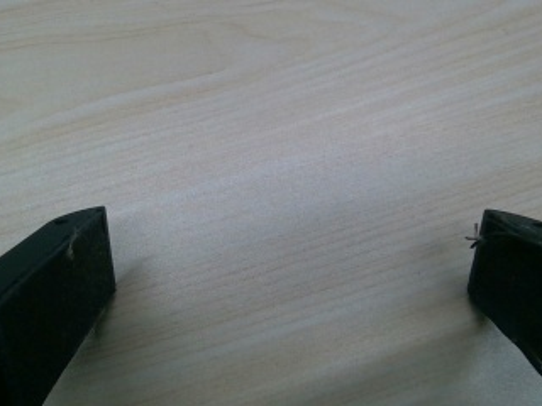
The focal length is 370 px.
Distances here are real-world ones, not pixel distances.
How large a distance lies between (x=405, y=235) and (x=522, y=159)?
47 mm

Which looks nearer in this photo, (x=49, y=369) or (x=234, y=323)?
(x=49, y=369)

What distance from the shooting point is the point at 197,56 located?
13.8cm

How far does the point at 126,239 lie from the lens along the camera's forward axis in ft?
0.362

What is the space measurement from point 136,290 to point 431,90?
0.387 feet

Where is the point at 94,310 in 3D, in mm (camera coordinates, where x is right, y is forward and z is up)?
(-39, 80, -24)

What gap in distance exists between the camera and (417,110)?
127 mm

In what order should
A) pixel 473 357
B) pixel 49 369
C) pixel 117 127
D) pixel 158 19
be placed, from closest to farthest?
1. pixel 49 369
2. pixel 473 357
3. pixel 117 127
4. pixel 158 19

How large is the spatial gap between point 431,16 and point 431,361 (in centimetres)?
12.9

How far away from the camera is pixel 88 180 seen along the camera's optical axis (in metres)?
0.118

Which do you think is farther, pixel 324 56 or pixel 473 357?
pixel 324 56

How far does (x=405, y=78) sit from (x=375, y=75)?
1.1 cm

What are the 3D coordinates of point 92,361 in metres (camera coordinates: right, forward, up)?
(-0.048, 0.097, -0.043)

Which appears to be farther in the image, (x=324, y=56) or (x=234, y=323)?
(x=324, y=56)

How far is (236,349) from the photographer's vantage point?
99 millimetres

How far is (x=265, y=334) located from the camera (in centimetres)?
10.0

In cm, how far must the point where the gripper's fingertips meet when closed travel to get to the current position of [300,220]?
0.5

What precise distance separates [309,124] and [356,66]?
3.2cm

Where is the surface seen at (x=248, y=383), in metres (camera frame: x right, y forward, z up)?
(-0.006, 0.096, -0.047)

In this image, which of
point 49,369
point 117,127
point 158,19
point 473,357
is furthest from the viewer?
point 158,19

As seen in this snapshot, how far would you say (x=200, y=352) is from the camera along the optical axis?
0.098m

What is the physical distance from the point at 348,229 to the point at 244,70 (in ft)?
0.228

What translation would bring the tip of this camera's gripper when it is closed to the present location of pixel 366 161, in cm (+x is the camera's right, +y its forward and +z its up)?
(2.5, 0.6, 1.5)

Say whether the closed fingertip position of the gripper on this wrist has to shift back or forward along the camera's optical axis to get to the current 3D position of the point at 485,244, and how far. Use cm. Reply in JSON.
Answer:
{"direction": "back", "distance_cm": 2.8}

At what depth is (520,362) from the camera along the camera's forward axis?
3.91 inches

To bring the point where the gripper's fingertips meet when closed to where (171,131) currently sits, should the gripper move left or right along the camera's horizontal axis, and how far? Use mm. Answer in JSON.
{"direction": "left", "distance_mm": 39}

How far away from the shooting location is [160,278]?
0.347 feet
